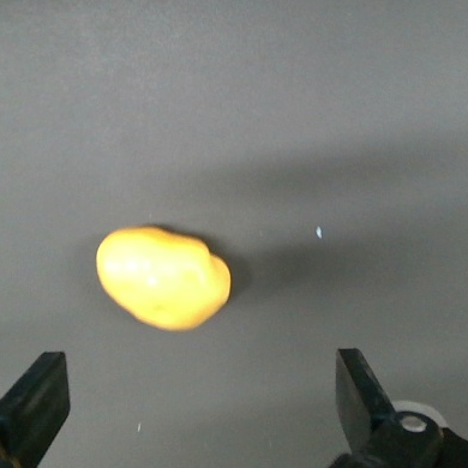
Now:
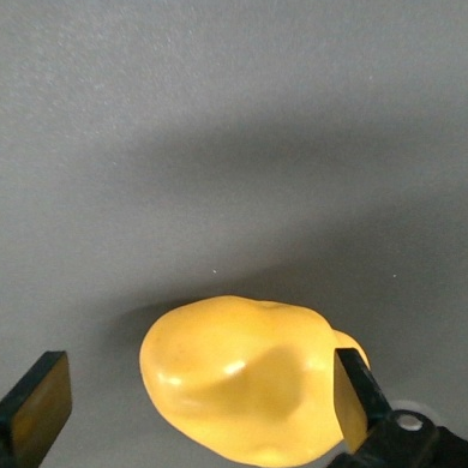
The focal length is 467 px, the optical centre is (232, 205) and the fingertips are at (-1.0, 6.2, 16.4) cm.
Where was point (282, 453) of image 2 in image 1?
[172, 316]
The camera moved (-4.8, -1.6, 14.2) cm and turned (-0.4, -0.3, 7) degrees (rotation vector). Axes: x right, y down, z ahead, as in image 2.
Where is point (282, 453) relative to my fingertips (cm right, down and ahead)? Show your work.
Same point in image 1: (172, 316)
Lens distortion: small
Without the rotation = (172, 316) rotated by (0.4, 0.3, -7) degrees = (188, 319)
Parallax in y = 319 - 453 = -134 px
Pixels from centre = 319 - 205 = 114 px
Depth = (focal length × move down - pixels from centre × move ahead) / parallax = (467 × (-1.6) - 114 × 14.2) / (-134) = (-747.2 - 1618.8) / (-134) = -2366 / (-134) = 17.7 cm
Right of the camera = (x - centre x) × depth / focal length = (282 - 232) × 17.7 / 467 = 1.9 cm
Down from the camera = (y - centre y) × depth / focal length = (453 - 205) × 17.7 / 467 = 9.4 cm
From the fingertips = (right, down, depth) - fingertips = (1.9, 9.4, 17.7) - (-1.0, 6.2, 16.4) = (2.9, 3.2, 1.3) cm
Is that point where the fingertips would close? no
